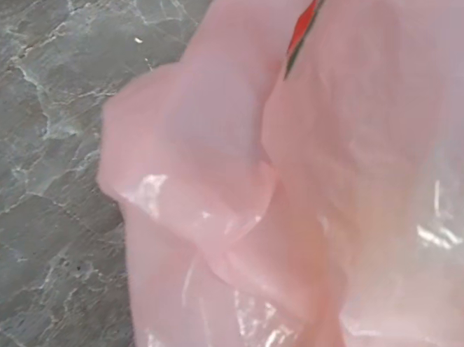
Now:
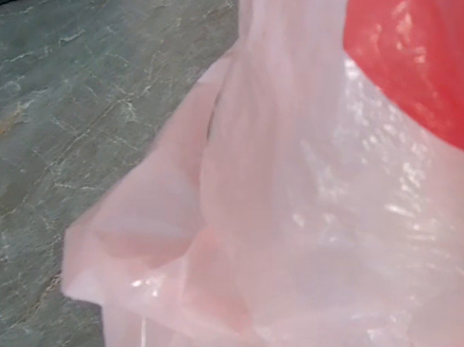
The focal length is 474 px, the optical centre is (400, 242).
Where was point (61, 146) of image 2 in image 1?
out of view
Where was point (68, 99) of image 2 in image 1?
out of view
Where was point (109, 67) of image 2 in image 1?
out of view
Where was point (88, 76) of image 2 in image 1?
out of view
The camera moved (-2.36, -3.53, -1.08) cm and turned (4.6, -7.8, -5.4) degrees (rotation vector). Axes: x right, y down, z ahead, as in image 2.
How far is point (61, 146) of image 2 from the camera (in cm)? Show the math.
Same point in image 1: out of view, so can't triangulate
Depth by eye ≈ 25.7 cm
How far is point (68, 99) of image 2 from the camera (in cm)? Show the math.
Same point in image 1: out of view, so can't triangulate
Depth by eye ≈ 26.9 cm
